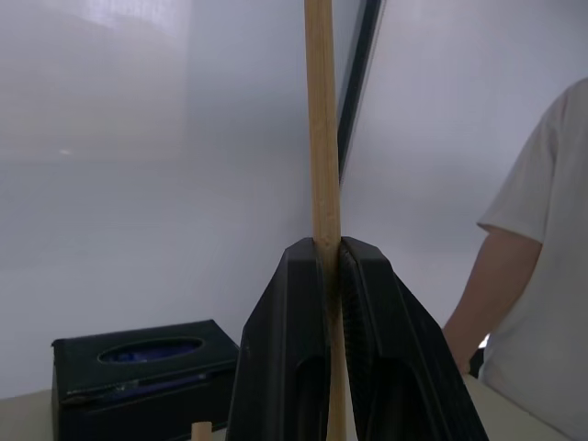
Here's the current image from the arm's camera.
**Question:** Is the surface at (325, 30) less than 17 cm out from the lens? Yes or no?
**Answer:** yes

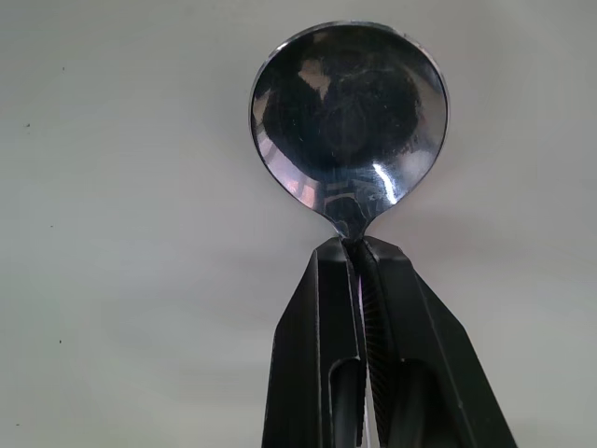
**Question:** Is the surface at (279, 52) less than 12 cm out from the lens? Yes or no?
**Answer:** yes

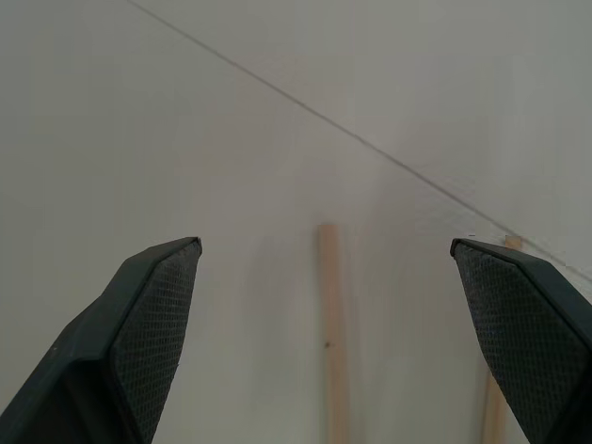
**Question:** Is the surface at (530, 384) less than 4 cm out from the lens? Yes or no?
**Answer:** no

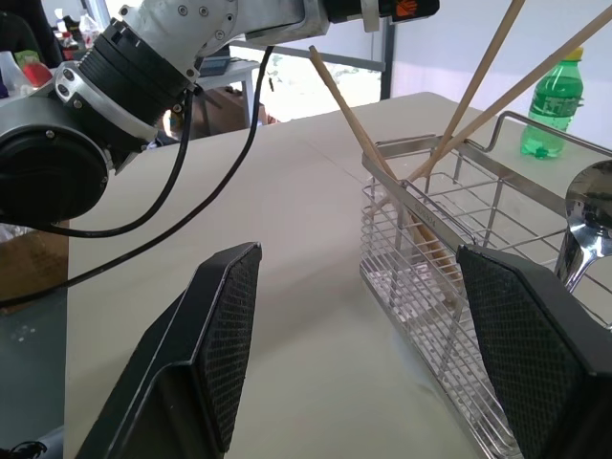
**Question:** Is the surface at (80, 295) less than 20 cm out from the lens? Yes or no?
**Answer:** no

